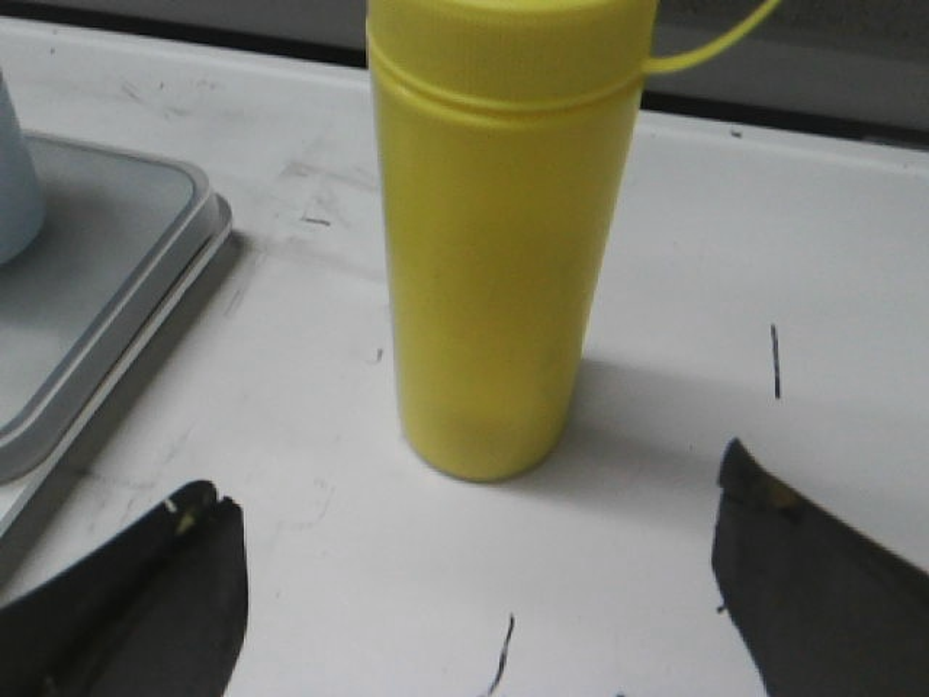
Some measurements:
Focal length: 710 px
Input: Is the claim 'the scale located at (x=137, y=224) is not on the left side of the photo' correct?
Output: no
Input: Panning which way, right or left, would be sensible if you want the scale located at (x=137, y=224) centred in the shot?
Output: left
